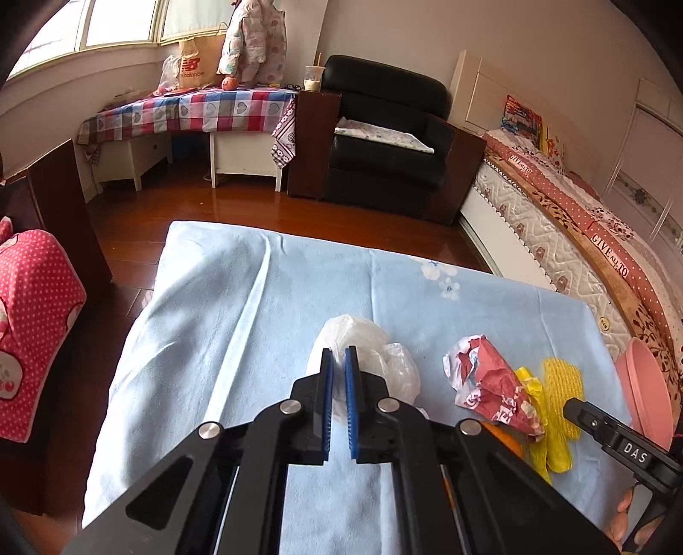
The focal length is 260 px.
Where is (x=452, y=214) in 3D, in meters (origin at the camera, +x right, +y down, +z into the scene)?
(0.610, -0.409, 1.303)

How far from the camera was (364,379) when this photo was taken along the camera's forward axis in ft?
0.317

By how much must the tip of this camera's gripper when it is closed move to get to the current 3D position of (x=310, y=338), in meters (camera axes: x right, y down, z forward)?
(-0.020, -0.003, 0.042)

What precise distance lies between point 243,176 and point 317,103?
0.643 m

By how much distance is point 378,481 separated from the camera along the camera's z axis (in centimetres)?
11.7

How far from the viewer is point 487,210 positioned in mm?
1081

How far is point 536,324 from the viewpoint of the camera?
22.6 centimetres

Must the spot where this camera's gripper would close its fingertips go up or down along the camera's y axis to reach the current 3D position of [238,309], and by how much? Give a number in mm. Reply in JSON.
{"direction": "up", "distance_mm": 21}

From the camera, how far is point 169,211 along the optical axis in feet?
3.379

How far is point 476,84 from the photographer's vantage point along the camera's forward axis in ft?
3.865

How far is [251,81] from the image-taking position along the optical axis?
3.638 ft

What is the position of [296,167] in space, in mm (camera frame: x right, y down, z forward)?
(-206, -569, 1124)

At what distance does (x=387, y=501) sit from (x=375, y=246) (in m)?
1.050

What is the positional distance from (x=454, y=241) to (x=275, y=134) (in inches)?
40.24

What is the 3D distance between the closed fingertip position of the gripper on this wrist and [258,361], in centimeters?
5.6

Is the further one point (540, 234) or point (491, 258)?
point (491, 258)

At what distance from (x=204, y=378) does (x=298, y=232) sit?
98.9 centimetres

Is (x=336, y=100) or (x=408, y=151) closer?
(x=336, y=100)

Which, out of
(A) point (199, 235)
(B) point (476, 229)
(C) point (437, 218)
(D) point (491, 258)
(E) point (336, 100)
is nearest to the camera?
(A) point (199, 235)

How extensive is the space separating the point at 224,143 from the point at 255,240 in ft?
3.937

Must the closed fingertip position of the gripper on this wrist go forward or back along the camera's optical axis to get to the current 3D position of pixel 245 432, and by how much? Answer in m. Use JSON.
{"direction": "back", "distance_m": 0.060}

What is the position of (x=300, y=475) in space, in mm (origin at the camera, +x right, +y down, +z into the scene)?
(-21, 98, 113)

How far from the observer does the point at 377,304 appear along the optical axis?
0.202 meters

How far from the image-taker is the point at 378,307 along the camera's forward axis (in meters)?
0.200

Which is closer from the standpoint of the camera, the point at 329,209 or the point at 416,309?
the point at 416,309

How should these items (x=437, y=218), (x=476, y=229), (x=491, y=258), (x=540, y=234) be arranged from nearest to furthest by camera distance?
(x=540, y=234) < (x=491, y=258) < (x=476, y=229) < (x=437, y=218)

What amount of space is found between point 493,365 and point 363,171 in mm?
1134
